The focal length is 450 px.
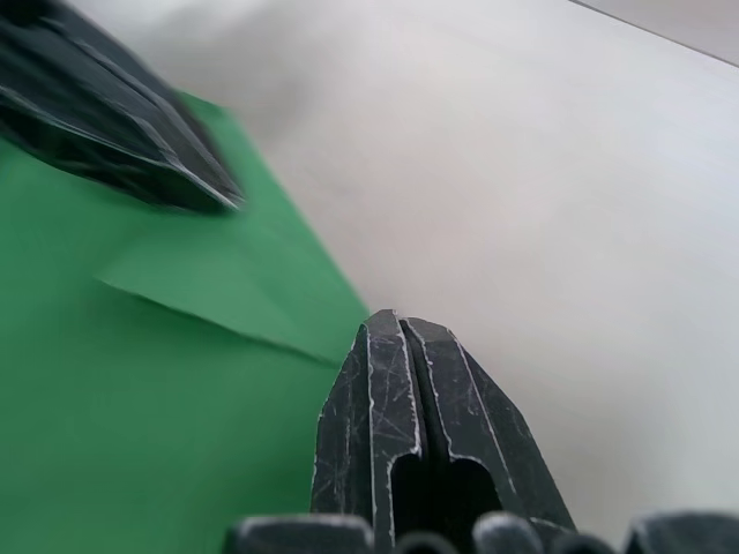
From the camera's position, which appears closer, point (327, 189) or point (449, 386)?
point (449, 386)

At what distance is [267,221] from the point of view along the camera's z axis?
122 mm

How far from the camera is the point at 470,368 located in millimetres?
72

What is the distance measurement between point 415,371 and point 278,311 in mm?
42

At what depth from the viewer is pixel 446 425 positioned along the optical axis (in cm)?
6.1

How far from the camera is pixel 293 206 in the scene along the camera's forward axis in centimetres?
12.4

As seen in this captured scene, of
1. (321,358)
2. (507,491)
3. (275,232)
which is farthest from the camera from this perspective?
(275,232)

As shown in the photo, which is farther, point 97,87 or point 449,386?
point 97,87

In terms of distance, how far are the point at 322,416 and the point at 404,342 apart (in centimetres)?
1.9

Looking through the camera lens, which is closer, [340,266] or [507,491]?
[507,491]

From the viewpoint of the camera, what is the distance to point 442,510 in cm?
6.1

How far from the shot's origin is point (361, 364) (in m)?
0.07

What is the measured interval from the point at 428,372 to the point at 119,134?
0.09 meters

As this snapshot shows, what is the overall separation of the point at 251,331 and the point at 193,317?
1.5cm

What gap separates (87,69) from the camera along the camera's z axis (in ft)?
0.33

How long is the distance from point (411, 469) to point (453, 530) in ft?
0.04

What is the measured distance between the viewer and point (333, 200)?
123 millimetres

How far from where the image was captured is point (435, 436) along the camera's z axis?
0.199ft

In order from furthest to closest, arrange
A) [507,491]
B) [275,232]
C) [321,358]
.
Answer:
[275,232]
[321,358]
[507,491]

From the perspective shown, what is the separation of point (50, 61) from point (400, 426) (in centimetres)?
10.8

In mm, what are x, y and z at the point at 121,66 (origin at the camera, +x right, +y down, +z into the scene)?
(-60, -50, 108)

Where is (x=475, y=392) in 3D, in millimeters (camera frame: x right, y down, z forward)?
(16, 18, 67)

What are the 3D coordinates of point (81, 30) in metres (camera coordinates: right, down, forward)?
(-0.068, -0.057, 0.105)
